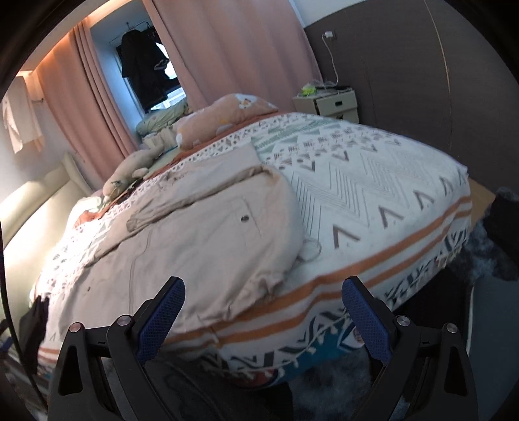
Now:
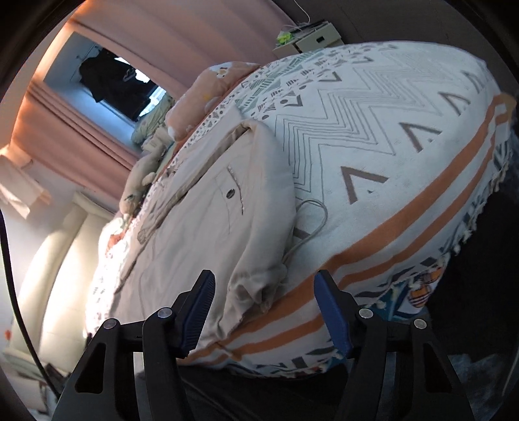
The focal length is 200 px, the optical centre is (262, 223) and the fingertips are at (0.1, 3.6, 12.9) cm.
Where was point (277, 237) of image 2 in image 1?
[290, 256]
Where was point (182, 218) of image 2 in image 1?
[191, 224]
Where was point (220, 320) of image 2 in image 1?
[231, 304]
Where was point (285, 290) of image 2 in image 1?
[282, 292]
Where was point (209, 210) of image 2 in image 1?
[222, 225]
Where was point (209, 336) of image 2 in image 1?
[215, 317]
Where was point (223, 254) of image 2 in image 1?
[242, 260]
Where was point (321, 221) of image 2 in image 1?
[314, 254]
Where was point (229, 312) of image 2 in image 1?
[244, 297]
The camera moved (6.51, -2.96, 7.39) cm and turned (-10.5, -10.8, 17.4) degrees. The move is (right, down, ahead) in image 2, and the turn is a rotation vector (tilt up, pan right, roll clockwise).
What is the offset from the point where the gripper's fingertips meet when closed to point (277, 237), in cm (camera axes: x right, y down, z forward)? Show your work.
Match in image 1: (290, 256)
Lens distortion: small
Without the rotation = (290, 256) rotated by (10.5, 10.8, -17.4) degrees = (332, 204)
Parallax in x = 332 - 277 = 55 px
Pixels from centre = 332 - 262 = 70 px
Depth = (focal length * move right - pixels from centre * move ahead) / parallax = (200 * 6.51 - 70 * 7.39) / 55 = (1302 - 517.3) / 55 = 784.7 / 55 = 14.3 cm
Right of the camera = (x - centre x) * depth / focal length = (277 - 262) * 14.3 / 200 = 1.1 cm
Down from the camera = (y - centre y) * depth / focal length = (237 - 223) * 14.3 / 200 = 1.0 cm
From the fingertips = (right, down, depth) - fingertips = (1.1, 1.0, 14.3) - (0.1, 3.6, 12.9) = (1.0, -2.6, 1.4) cm
Would closing now pinch that exact spot? no
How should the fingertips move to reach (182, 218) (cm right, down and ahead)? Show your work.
Match in image 1: (191, 224)
Lens distortion: small
Without the rotation = (191, 224) rotated by (10.5, 10.8, -17.4) degrees = (228, 203)
Parallax in x = 228 - 182 = 46 px
Pixels from centre = 228 - 262 = -34 px
Depth = (focal length * move right - pixels from centre * move ahead) / parallax = (200 * 6.51 - (-34) * 7.39) / 46 = (1302 - (-251.26)) / 46 = 1553.26 / 46 = 33.8 cm
Right of the camera: about -14.3 cm
Down from the camera: about -0.8 cm
From the fingertips = (right, down, depth) - fingertips = (-14.3, -0.8, 33.8) - (0.1, 3.6, 12.9) = (-14.4, -4.4, 20.9) cm
Would closing now pinch that exact spot? no
